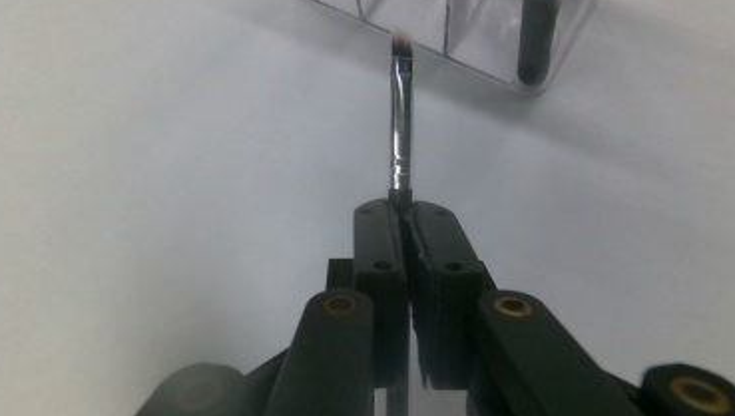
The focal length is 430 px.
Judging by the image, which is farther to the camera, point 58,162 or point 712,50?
point 58,162

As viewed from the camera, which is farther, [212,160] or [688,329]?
[212,160]

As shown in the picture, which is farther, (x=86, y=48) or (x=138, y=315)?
(x=86, y=48)

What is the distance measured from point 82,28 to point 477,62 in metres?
0.19

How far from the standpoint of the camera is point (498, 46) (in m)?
0.18

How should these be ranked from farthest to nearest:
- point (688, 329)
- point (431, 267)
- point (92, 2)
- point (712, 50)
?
1. point (92, 2)
2. point (712, 50)
3. point (688, 329)
4. point (431, 267)

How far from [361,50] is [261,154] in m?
0.06

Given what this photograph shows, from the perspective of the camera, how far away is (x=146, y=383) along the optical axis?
0.16 m

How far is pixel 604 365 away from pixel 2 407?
226 millimetres

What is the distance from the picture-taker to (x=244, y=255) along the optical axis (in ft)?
0.56

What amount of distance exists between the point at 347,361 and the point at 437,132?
5.38 inches

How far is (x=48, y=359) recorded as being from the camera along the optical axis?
0.17 m

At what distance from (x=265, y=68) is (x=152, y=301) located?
0.362ft

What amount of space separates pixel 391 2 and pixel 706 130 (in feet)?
0.43

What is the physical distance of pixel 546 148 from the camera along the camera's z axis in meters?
0.17

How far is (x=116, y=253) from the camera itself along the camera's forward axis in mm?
179

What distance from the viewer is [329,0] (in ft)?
0.64

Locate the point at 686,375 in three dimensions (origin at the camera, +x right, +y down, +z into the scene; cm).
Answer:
(3.9, 2.0, 5.3)

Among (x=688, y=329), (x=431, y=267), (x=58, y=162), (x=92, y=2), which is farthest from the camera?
(x=92, y=2)

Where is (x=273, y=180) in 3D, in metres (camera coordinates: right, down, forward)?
(-0.039, -0.012, 0.178)

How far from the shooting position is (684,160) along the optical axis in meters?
0.16

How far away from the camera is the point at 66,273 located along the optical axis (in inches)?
7.08

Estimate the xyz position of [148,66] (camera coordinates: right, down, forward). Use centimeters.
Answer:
(-10.4, -6.7, 20.3)
